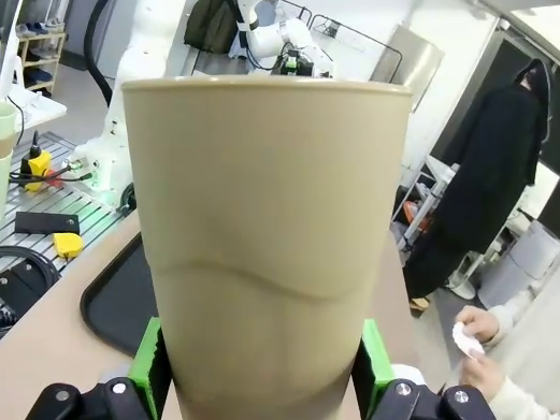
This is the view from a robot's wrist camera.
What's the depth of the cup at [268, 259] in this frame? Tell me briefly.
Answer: The estimated depth of the cup at [268, 259] from the camera is 82 mm.
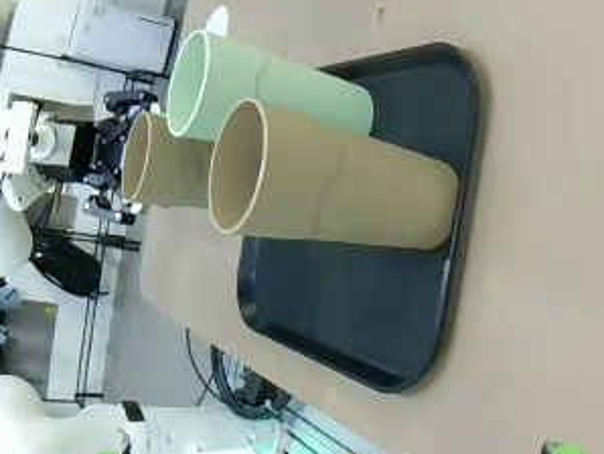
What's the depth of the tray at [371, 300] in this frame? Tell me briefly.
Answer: The estimated depth of the tray at [371, 300] from the camera is 581 mm.
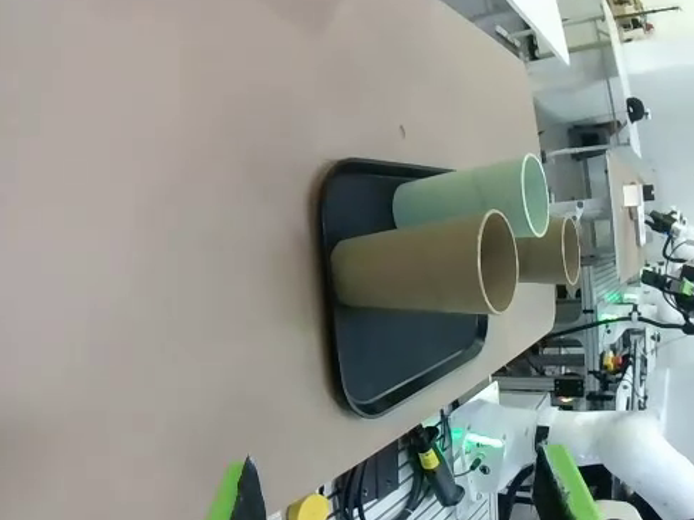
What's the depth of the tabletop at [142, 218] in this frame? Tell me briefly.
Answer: The estimated depth of the tabletop at [142, 218] from the camera is 338 mm.
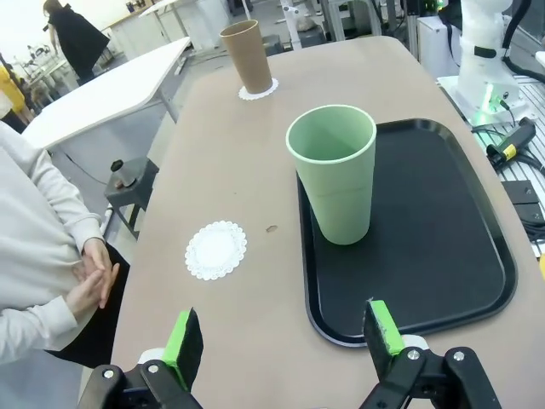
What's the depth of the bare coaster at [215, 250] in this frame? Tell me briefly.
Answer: The estimated depth of the bare coaster at [215, 250] from the camera is 438 mm.
